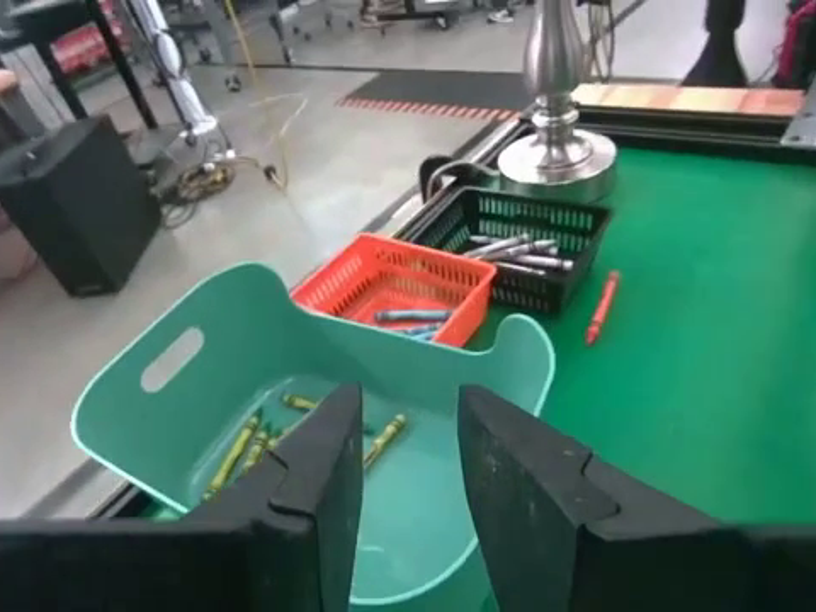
<question>Which way must the camera pan, left or right, for the large teal bin @ (264, 349) to leave the frame without ever passing the middle?</question>
<answer>right</answer>
<question>Would a small move of the gripper to the camera's right take it farther from the orange-red crayon @ (616, 274)?</question>
<answer>no</answer>
